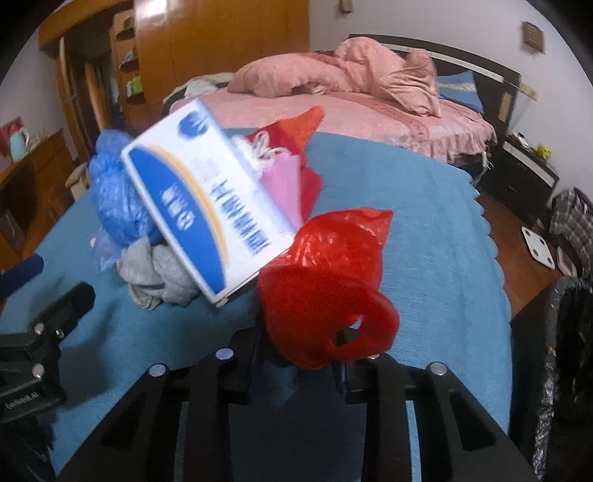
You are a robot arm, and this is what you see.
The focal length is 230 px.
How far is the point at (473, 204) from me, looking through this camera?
0.222 m

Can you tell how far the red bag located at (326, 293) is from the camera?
0.071 m

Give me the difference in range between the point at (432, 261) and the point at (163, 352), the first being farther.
0.045 m

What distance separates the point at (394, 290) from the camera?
0.141 m

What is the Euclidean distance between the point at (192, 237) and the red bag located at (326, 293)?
0.069 m

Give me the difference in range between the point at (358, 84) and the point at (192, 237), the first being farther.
0.771 m

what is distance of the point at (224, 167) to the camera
0.106 m

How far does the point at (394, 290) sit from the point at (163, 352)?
0.153 m

